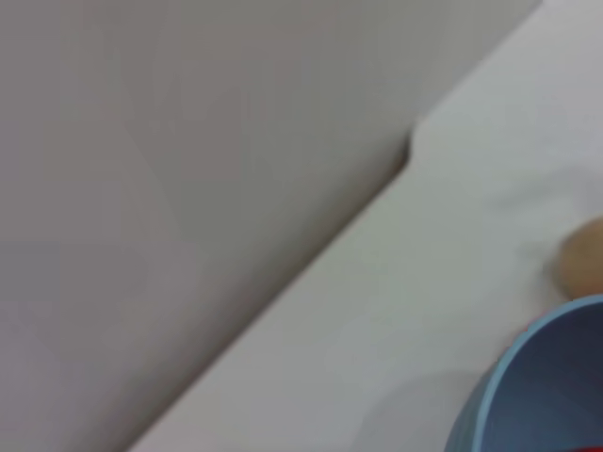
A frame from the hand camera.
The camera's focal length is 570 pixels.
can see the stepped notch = 1.
